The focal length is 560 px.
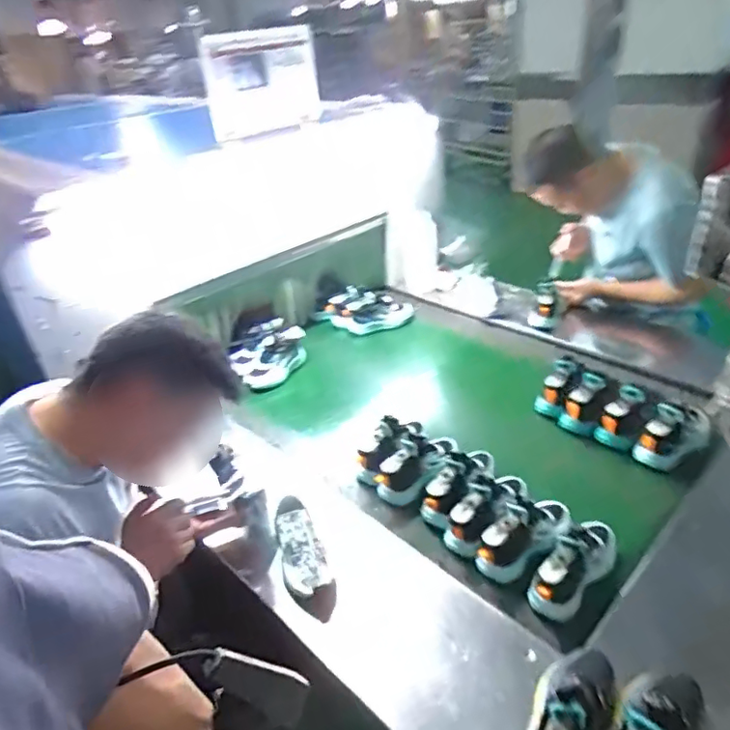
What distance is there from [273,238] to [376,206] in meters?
0.396

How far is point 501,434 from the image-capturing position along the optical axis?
1.349m

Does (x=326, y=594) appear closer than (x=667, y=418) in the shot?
Yes

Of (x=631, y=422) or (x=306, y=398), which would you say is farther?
(x=306, y=398)

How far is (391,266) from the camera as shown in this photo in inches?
75.40

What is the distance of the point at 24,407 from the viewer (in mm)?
821

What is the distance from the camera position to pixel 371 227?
69.29 inches

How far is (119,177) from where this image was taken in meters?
1.247

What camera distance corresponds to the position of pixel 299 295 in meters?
1.727

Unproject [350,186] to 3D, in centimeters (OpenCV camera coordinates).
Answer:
(-4.3, -54.1, 168.7)

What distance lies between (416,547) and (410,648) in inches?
7.45

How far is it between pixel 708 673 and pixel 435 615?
0.386m

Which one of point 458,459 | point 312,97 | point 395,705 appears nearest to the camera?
point 395,705

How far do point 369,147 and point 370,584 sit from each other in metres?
1.246

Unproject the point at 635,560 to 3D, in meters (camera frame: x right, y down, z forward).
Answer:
(0.451, 0.326, 0.925)

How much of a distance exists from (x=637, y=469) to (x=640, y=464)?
0.044ft

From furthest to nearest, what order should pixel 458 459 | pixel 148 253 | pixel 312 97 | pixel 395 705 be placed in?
pixel 312 97 > pixel 148 253 > pixel 458 459 > pixel 395 705

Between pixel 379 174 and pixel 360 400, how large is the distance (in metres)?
0.712

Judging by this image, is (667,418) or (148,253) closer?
(667,418)

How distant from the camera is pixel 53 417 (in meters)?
0.838

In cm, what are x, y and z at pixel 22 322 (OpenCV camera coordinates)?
(-71.6, -9.0, 116.1)

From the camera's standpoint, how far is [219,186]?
1.411m

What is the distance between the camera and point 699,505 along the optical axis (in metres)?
0.974
